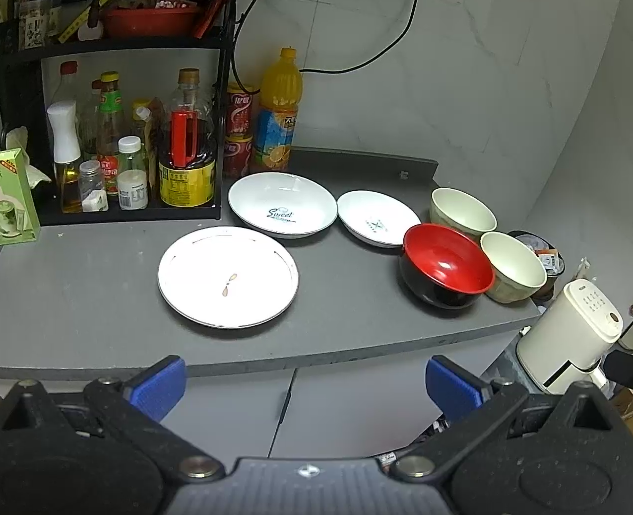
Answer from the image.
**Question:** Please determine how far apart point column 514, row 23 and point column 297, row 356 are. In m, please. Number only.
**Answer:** 0.907

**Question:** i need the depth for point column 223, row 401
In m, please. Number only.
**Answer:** 0.510

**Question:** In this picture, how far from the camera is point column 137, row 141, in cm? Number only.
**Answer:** 52.2

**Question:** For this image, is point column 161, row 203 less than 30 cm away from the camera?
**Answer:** no

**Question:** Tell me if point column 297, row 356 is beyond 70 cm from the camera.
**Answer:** no

